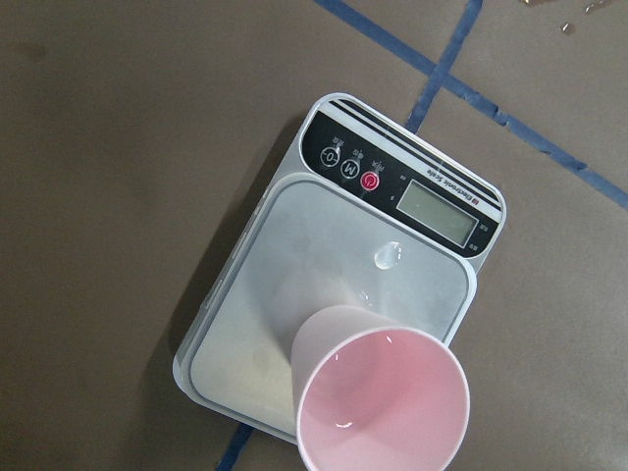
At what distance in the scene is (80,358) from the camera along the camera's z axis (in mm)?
283

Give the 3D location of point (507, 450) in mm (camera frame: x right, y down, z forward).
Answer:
(147, 162, 347)

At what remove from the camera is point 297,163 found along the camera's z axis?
276 millimetres

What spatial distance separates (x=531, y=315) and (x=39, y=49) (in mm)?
368

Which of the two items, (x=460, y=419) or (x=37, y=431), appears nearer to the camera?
(x=460, y=419)

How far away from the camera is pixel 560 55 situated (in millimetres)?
321

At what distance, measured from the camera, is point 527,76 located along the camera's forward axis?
318 millimetres

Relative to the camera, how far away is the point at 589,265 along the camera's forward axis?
0.343 m

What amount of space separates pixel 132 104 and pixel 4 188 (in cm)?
8.9

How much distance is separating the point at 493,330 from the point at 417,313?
8.5 centimetres

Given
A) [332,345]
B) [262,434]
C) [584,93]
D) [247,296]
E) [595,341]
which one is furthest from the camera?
[595,341]

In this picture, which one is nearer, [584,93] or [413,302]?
[413,302]

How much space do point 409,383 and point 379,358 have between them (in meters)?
0.030

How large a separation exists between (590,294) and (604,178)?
88 mm

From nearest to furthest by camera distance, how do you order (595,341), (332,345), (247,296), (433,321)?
(332,345)
(247,296)
(433,321)
(595,341)

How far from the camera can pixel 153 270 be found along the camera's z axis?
285 millimetres

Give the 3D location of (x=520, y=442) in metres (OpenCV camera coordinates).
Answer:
(0.158, 0.156, 0.348)

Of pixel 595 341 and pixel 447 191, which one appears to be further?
pixel 595 341

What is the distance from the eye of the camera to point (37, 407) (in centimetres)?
28.1

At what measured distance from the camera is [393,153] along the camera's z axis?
0.286m

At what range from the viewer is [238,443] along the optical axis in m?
0.305

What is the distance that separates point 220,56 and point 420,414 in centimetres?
23.4

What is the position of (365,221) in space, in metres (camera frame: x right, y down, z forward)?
(0.030, -0.010, 0.272)
